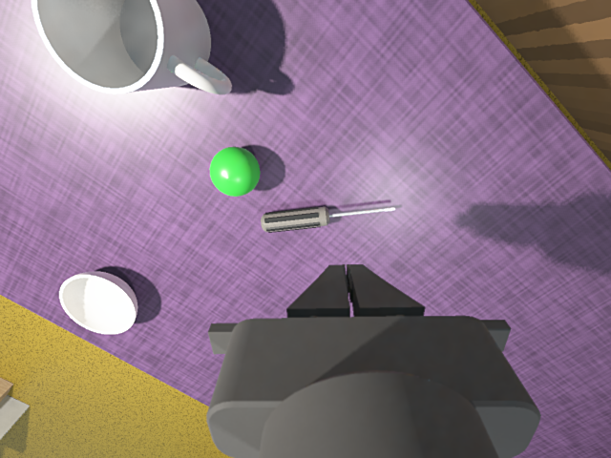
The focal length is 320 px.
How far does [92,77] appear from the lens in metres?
0.217

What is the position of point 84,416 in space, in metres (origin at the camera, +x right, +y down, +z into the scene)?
(-1.309, 1.111, 1.894)

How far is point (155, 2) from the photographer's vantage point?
186mm

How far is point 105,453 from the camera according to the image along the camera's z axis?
2065 millimetres

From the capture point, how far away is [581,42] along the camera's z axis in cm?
69.6

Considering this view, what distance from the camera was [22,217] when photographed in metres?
0.362

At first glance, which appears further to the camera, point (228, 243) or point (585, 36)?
point (585, 36)

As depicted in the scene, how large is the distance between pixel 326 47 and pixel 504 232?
10.08 inches

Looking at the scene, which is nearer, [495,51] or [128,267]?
[495,51]

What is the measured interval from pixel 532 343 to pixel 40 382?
2.335 meters

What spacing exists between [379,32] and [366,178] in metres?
0.124

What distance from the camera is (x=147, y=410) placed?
72.16 inches

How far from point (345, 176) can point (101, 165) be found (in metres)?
0.249

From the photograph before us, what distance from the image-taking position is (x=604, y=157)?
1.062 metres

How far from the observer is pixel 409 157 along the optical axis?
30.7 centimetres

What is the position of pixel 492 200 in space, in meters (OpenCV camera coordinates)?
(0.187, -0.028, 0.321)

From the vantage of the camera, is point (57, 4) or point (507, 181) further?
point (507, 181)
